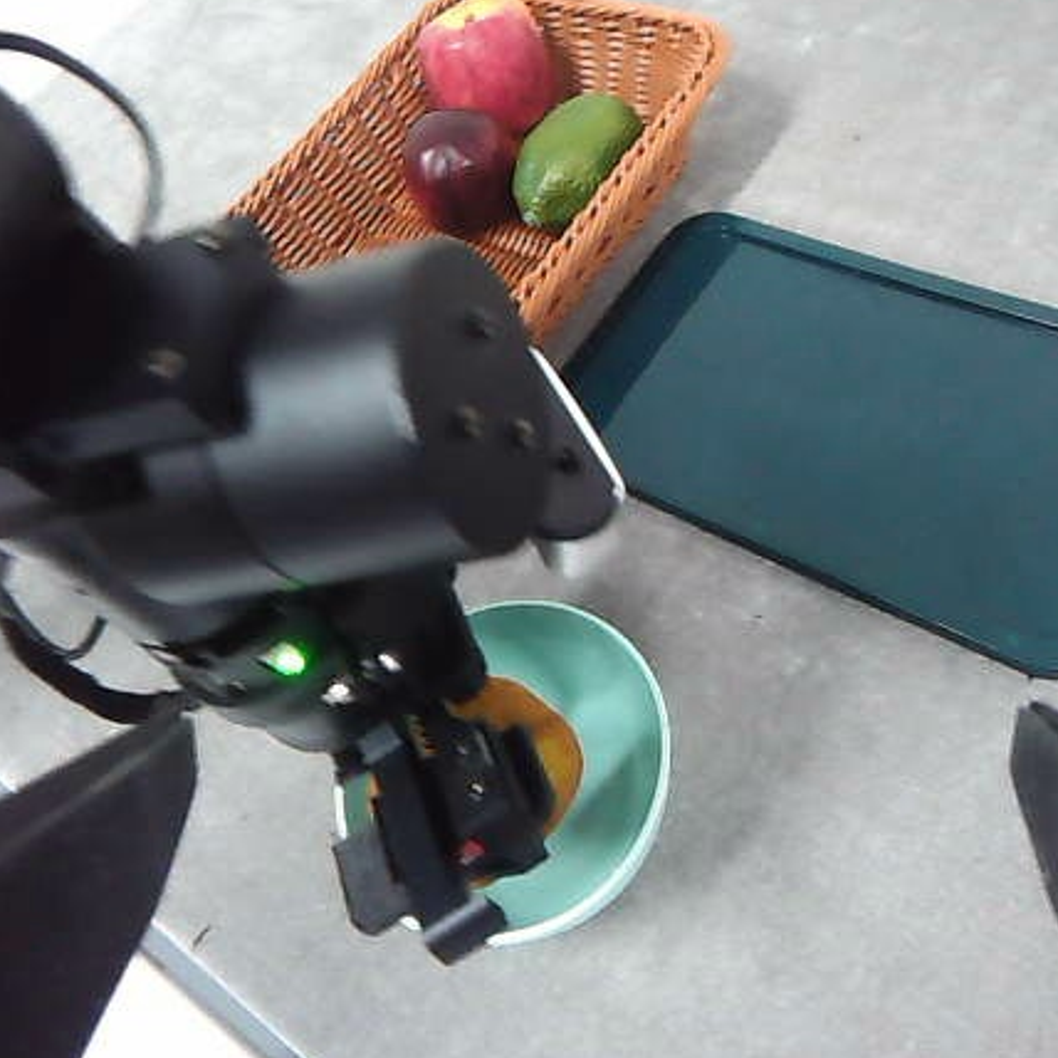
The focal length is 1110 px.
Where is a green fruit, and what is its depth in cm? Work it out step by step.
Position in the image: (574, 154)
Edges: (522, 217), (613, 94)
Apparent span = √((613 − 522)² + (217 − 94)²) = 153 px
Physical span ≈ 7.7 cm
Depth = focal length × physical span ÷ apparent span = 1110 × 7.7 ÷ 153 = 55.9 cm
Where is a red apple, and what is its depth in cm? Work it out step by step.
Position in the image: (488, 50)
Edges: (431, 106), (544, 35)
Apparent span = √((544 − 431)² + (106 − 35)²) = 133 px
Physical span ≈ 7.1 cm
Depth = focal length × physical span ÷ apparent span = 1110 × 7.1 ÷ 133 = 59.3 cm
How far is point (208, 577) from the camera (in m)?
0.221
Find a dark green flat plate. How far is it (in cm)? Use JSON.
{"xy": [903, 441], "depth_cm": 47.5}
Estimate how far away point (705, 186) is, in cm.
59.3
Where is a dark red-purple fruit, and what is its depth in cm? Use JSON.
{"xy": [458, 164], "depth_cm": 55.4}
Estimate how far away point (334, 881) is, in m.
0.430
